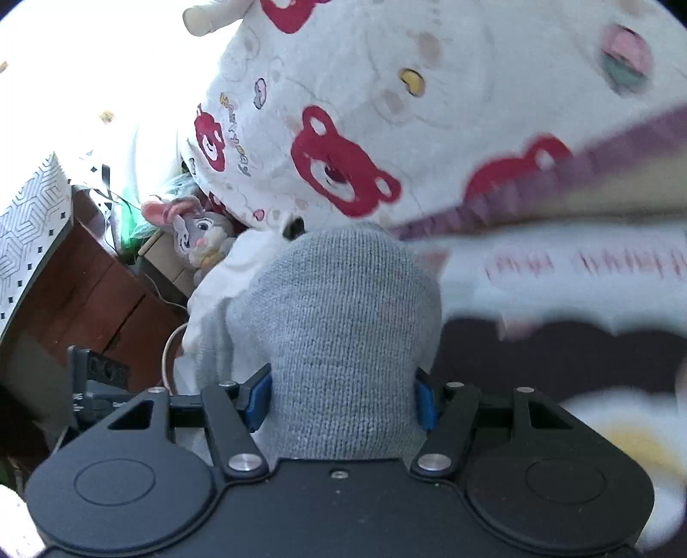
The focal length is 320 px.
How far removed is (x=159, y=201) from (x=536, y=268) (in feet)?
3.430

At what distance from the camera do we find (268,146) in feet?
2.153

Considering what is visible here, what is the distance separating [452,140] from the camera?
39.0 centimetres

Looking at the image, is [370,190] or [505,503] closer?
[505,503]

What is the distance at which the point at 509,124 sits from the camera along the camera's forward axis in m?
0.315

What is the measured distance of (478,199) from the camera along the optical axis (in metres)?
0.435

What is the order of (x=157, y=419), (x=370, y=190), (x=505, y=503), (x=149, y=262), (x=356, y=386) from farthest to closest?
(x=149, y=262) → (x=370, y=190) → (x=356, y=386) → (x=157, y=419) → (x=505, y=503)

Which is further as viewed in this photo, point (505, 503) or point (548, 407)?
point (548, 407)

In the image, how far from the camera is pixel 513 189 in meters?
0.381

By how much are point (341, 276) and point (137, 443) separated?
9.9 cm

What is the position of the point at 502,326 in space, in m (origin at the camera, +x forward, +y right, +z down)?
(0.325, 0.185, 0.031)

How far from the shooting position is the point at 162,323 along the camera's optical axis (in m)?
0.813

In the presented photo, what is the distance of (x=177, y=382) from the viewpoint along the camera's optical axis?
76.2 cm

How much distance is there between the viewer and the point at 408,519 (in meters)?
0.044

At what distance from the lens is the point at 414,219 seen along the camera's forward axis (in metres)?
0.558

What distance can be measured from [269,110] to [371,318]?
61.0cm

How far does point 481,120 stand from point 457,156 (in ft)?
0.243

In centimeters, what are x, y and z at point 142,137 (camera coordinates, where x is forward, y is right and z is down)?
(108.2, -86.0, -71.1)

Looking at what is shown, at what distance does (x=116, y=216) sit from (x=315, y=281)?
3.612 ft

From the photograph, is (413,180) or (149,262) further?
(149,262)

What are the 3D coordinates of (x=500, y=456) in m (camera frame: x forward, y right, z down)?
(0.055, 0.034, 0.033)

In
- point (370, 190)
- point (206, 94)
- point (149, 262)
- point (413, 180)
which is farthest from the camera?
point (149, 262)

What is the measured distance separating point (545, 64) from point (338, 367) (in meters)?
0.381
